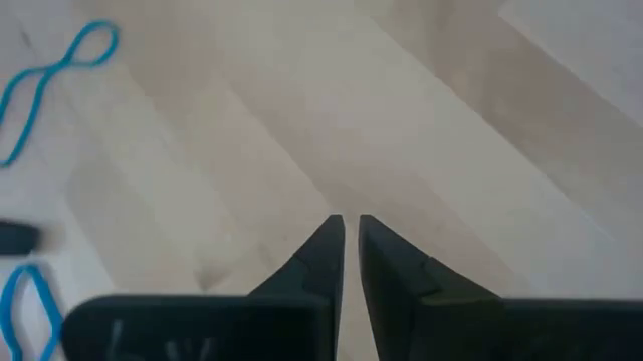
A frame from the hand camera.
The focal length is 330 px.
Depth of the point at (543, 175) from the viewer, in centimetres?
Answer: 16.3 cm
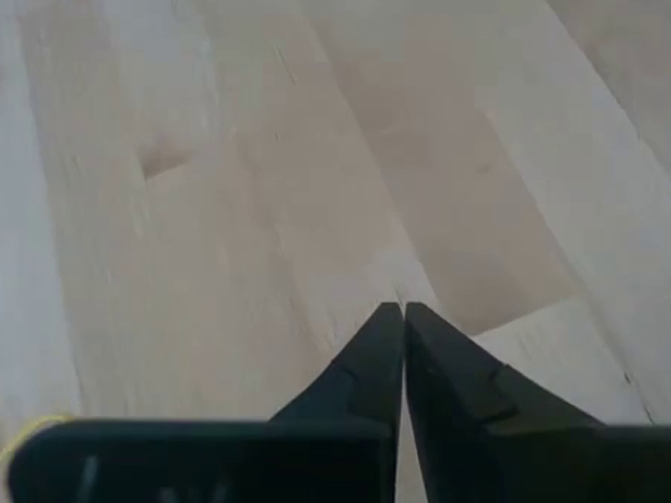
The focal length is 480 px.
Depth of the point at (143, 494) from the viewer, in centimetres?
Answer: 3.5 cm
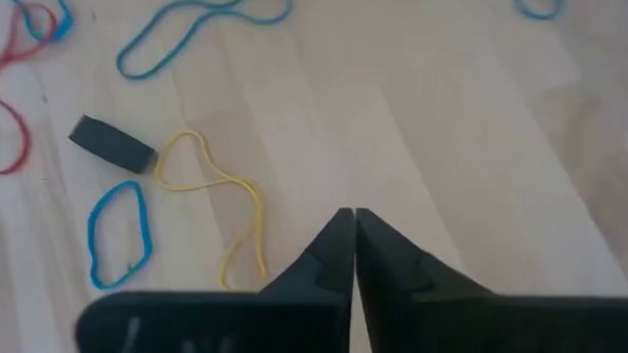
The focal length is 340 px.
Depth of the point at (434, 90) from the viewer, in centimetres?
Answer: 24.2 cm
